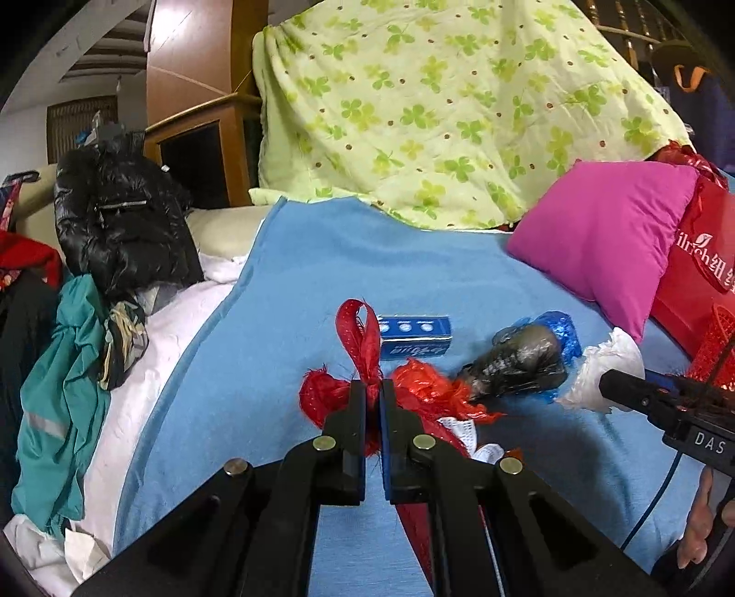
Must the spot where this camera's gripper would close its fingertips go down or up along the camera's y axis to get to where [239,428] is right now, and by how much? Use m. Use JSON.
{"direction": "down", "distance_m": 0.082}

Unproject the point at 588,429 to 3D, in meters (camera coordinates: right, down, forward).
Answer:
(0.237, 0.123, 0.213)

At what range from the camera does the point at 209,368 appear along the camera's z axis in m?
0.319

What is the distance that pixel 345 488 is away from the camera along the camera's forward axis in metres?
0.063

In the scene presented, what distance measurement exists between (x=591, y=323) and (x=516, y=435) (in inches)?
10.62

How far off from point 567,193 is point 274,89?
95.2 cm

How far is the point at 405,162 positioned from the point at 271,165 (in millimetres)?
477

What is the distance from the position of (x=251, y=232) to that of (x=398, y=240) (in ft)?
1.149

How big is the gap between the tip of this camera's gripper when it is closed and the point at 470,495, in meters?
0.081

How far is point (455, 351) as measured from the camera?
33.4cm

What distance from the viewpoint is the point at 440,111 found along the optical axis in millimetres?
762

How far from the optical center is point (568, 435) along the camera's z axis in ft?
0.705

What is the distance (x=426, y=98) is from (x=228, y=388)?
101.3 cm

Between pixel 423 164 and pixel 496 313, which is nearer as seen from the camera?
pixel 496 313

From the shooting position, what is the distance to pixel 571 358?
26.1cm

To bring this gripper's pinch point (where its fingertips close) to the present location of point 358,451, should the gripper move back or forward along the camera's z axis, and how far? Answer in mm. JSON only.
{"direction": "back", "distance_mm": 56}

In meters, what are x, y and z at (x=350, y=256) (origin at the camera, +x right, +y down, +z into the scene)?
(-0.031, -0.114, 0.544)

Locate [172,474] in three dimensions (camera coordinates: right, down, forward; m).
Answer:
(-0.196, 0.161, 0.199)

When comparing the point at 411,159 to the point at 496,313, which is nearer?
the point at 496,313

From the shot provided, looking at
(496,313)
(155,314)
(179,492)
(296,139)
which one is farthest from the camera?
(296,139)

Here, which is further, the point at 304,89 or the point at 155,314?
the point at 304,89

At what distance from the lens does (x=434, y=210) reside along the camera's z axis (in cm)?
79.7

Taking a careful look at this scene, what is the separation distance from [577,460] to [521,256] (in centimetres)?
45.6

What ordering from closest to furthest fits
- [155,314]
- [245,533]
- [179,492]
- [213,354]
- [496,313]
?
[245,533] → [179,492] → [213,354] → [496,313] → [155,314]

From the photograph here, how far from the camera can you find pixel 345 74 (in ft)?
2.293

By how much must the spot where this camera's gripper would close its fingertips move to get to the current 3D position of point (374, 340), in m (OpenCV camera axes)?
(0.004, -0.021, 0.022)

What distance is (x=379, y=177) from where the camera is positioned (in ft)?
2.524
